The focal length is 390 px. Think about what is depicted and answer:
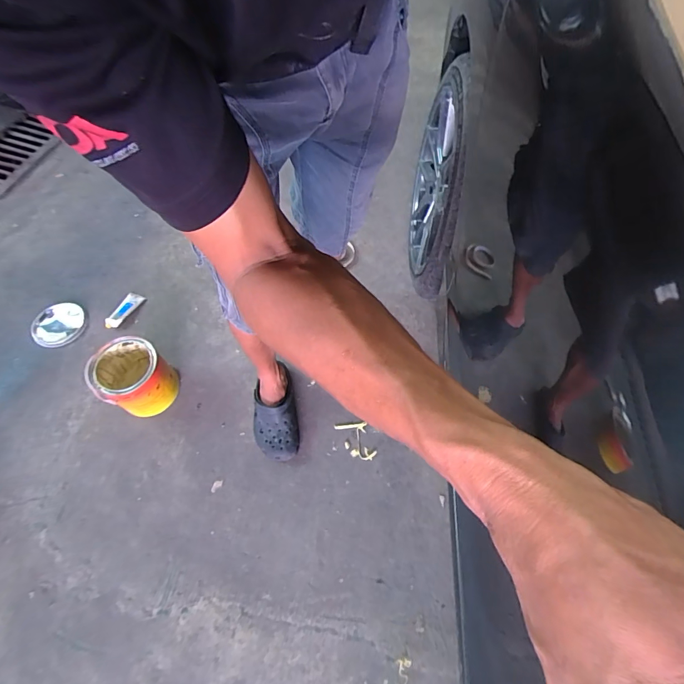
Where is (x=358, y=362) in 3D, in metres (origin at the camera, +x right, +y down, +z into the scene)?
(0.010, 0.012, 0.230)

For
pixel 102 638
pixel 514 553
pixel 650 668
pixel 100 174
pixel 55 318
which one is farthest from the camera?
pixel 100 174

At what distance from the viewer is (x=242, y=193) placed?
0.240 meters

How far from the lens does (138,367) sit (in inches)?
43.58

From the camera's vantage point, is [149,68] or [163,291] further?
[163,291]

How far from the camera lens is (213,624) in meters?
0.822

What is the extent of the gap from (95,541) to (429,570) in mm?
775

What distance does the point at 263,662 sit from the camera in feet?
2.616

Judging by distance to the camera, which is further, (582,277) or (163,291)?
(163,291)

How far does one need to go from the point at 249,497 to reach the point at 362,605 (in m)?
0.346

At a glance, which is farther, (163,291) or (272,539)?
(163,291)

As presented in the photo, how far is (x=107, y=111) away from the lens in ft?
0.642

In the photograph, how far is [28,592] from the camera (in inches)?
33.34

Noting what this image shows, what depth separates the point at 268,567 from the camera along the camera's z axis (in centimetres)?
87.6

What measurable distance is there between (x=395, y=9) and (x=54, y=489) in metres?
1.216

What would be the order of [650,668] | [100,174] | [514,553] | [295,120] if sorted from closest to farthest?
[650,668], [514,553], [295,120], [100,174]

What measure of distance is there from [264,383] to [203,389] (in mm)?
209

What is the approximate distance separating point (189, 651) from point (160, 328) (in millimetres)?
817

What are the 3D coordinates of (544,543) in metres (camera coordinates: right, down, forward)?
(0.081, 0.081, 0.156)

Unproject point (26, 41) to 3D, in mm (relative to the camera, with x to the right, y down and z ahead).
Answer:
(-140, -133, 172)

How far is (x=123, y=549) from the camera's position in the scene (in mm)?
888

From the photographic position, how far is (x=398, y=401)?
212 mm

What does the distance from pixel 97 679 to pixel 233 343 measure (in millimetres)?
791
